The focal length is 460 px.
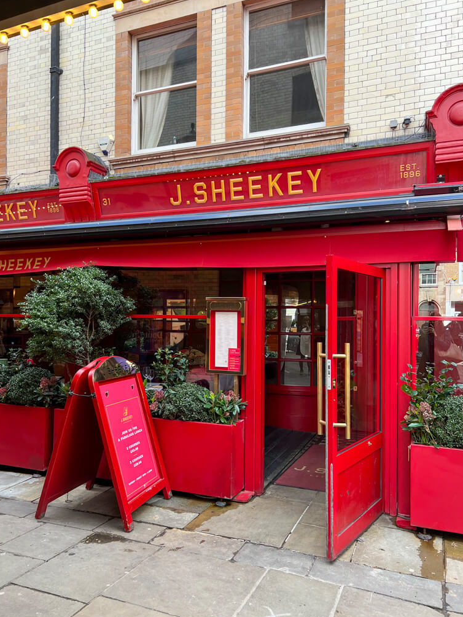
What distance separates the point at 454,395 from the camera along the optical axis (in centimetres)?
467

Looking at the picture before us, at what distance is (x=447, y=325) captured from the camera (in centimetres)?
466

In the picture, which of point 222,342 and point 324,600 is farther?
point 222,342

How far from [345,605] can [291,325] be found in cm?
520

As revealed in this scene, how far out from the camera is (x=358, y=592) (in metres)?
3.42

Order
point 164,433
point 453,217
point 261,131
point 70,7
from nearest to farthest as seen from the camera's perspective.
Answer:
point 70,7, point 453,217, point 164,433, point 261,131

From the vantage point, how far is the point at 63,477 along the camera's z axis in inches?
184

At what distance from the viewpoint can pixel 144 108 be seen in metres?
7.28

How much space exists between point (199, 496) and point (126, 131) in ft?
17.5

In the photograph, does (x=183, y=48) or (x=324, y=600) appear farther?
(x=183, y=48)

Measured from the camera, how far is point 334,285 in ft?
12.7

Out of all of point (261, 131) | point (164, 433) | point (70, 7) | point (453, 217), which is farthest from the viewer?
point (261, 131)

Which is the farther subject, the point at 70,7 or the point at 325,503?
the point at 325,503

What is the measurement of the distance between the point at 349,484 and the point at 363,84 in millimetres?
4622

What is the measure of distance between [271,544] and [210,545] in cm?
54

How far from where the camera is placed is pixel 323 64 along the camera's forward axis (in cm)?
609

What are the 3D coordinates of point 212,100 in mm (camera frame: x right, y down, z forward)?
(-264, -2933, 6533)

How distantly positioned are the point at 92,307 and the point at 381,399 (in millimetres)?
3364

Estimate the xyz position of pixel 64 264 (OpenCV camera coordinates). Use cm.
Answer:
(-227, -59, 627)

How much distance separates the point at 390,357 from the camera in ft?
15.7

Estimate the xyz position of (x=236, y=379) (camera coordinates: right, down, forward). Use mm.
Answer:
(61, 828, 5422)

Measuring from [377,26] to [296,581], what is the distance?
602cm

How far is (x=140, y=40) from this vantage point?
23.9 ft
